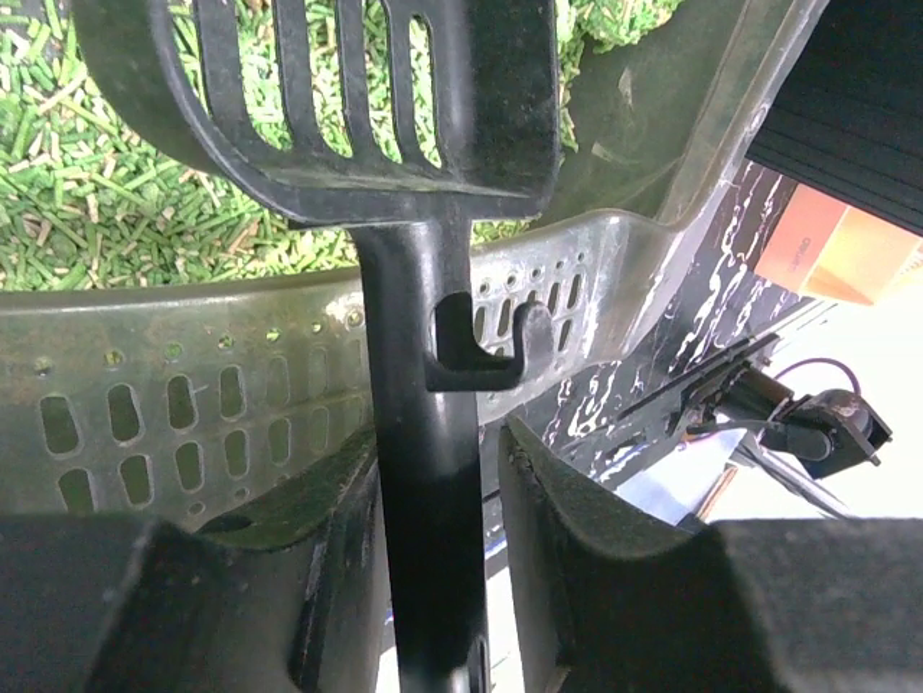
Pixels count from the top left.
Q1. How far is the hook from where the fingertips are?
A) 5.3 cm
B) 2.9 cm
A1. A

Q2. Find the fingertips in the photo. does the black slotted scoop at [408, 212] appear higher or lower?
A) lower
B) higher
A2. B

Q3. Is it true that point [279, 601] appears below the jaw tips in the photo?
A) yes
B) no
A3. A

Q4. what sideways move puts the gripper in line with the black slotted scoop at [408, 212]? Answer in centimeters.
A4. 0.5 cm left

